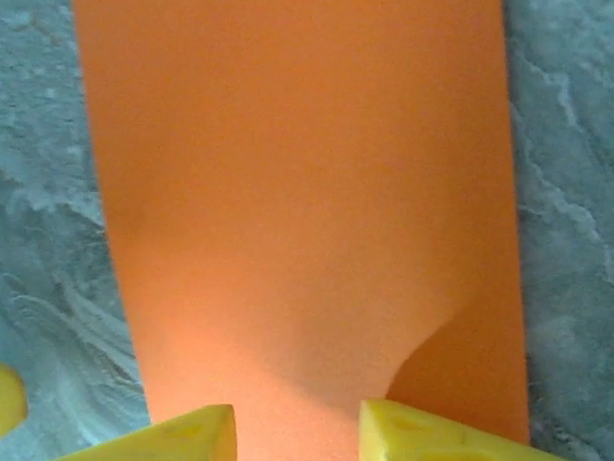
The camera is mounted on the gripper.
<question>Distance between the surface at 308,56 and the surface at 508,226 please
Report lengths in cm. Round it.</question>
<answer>5 cm</answer>
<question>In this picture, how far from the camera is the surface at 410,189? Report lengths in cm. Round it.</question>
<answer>9 cm</answer>
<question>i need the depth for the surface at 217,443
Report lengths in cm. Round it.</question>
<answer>8 cm</answer>
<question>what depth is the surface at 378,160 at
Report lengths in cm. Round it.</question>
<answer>9 cm</answer>
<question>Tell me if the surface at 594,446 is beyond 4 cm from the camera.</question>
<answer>Yes</answer>
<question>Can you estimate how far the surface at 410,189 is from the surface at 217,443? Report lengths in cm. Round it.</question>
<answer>5 cm</answer>
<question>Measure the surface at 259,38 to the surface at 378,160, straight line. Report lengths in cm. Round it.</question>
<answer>3 cm</answer>
